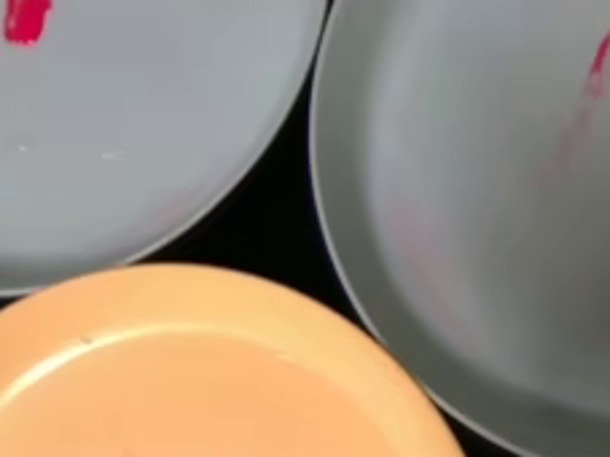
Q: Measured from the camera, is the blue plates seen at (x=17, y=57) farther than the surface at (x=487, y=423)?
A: yes
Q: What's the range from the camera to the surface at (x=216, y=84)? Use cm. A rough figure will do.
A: 26 cm
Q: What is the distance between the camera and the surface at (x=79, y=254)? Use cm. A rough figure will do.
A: 25 cm
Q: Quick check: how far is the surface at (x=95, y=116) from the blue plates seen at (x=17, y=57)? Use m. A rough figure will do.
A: 0.03 m
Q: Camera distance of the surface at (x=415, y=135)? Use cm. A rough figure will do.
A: 23 cm
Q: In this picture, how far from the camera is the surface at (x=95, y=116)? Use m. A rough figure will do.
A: 0.27 m
